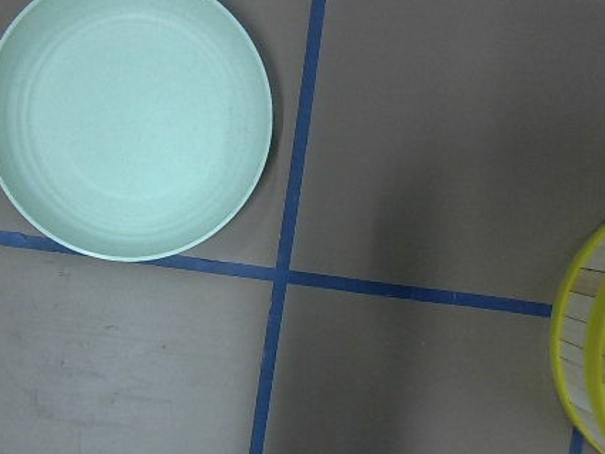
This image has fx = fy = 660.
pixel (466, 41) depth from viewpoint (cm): 49.5
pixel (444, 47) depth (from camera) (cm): 49.4
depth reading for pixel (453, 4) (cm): 49.4
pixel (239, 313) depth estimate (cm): 48.8
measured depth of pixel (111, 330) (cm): 48.3
